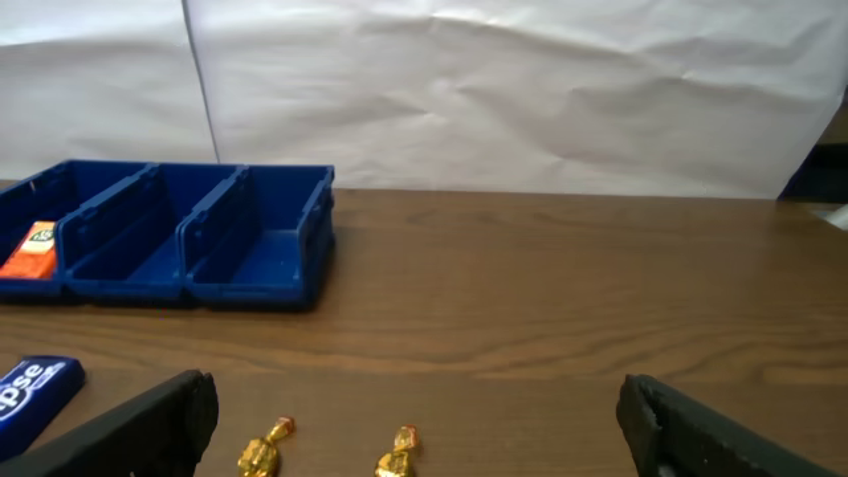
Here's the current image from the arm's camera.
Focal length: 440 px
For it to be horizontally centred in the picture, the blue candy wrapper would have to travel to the right.
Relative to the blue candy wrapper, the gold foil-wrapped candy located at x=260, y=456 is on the right in the image.
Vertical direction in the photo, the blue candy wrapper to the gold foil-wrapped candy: down.
